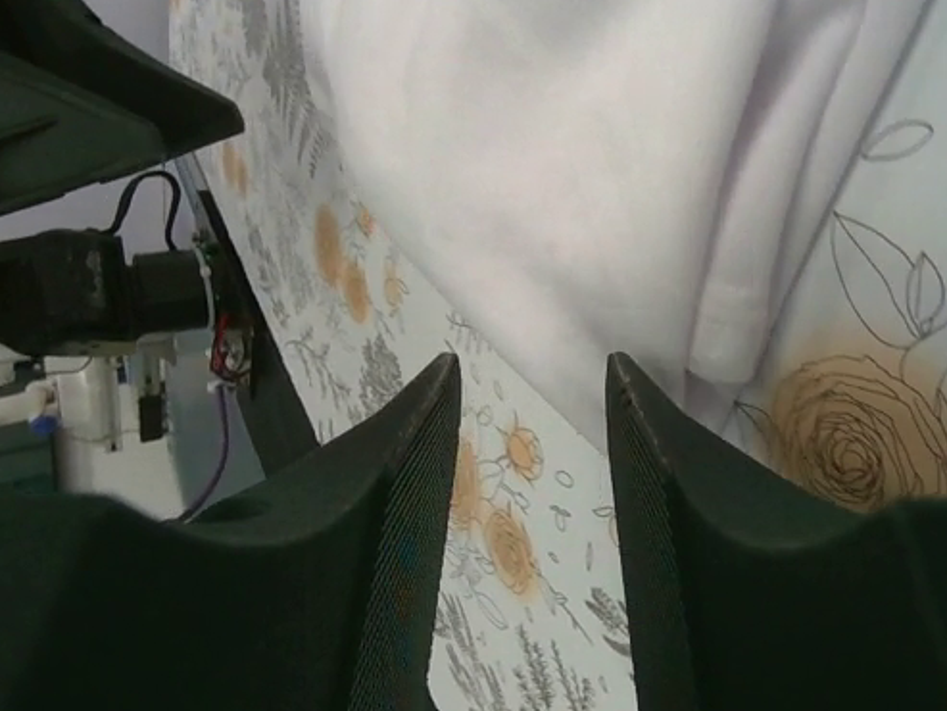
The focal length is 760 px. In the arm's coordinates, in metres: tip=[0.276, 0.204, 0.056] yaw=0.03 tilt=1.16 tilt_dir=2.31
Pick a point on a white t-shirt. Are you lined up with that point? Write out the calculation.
White t-shirt: at (607, 31)
Spot straight below the gripper: (599, 358)
Offset right in the image ≈ 0.010 m
Offset up in the image ≈ 0.065 m
Image right, in the arm's axes = (cos(yaw), sin(yaw)) = (cos(0.03), sin(0.03)) = (1.000, 0.030)
Image up, in the arm's axes = (-sin(yaw), cos(yaw)) = (-0.030, 1.000)
Move = offset right × image right + offset up × image up = 0.010 × (1.000, 0.030) + 0.065 × (-0.030, 1.000) = (0.008, 0.065) m
Goal = tip + move = (0.276, 0.204) + (0.008, 0.065) = (0.284, 0.269) m
Distance to move = √(0.008² + 0.065²) = 0.065 m
Lined up (within 0.02 m)? 0.065 ≥ 0.02, so no
